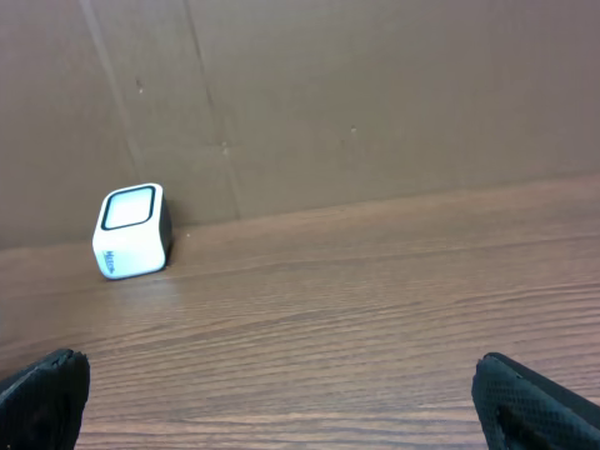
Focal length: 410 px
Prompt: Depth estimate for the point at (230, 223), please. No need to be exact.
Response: About 26 in

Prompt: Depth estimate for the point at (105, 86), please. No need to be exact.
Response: About 23 in

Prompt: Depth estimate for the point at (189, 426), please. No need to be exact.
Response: About 12 in

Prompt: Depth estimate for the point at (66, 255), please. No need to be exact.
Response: About 25 in

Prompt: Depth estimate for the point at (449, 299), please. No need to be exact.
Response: About 16 in

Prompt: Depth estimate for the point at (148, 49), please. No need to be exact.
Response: About 22 in

